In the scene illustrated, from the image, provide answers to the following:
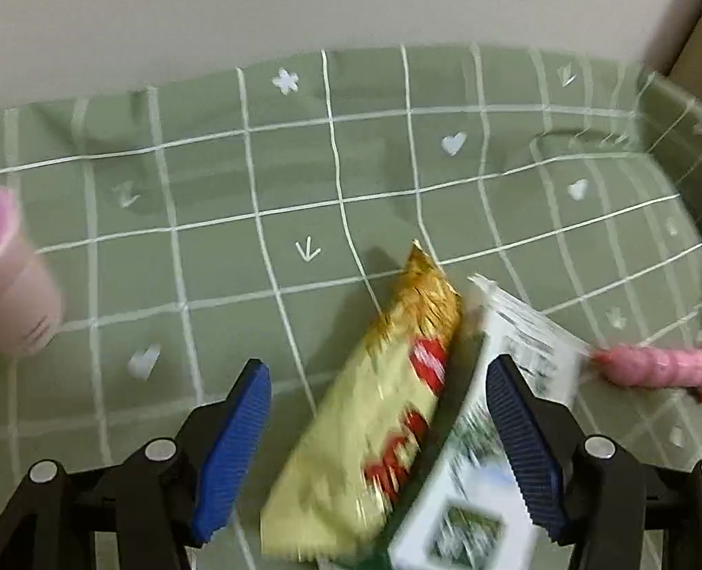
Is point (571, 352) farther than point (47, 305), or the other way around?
point (571, 352)

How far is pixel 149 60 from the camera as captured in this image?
187mm

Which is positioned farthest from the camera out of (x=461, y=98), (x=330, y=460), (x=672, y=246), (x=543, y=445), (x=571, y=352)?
(x=672, y=246)

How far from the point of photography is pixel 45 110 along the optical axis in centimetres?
17.2

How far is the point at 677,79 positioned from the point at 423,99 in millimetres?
314

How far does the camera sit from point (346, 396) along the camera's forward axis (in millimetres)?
157

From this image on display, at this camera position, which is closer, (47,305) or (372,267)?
(47,305)

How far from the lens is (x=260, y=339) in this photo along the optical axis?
18.8 centimetres

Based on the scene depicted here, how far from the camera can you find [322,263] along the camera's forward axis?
8.72 inches

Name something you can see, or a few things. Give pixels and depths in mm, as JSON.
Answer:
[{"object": "yellow packet", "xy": [381, 410], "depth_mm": 154}, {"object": "carton", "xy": [470, 486], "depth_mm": 141}]

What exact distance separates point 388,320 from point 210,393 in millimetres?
82

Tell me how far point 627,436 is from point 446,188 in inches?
7.52

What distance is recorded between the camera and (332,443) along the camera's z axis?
14.5 centimetres

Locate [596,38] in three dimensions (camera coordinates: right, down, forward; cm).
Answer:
(20.1, -20.3, 26.3)

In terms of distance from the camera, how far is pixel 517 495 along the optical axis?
14.2 centimetres

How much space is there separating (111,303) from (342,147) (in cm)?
15.1

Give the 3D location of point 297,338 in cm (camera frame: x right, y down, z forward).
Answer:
(-2.4, 2.5, 19.3)

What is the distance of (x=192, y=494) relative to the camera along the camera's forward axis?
6.8cm
